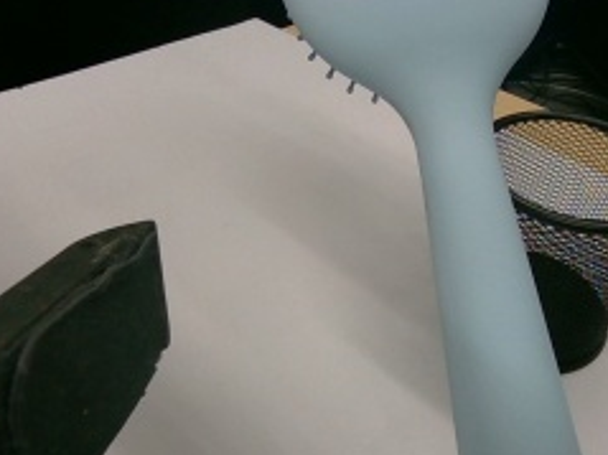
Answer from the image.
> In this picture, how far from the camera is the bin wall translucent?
not in this picture
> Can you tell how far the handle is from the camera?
124 millimetres
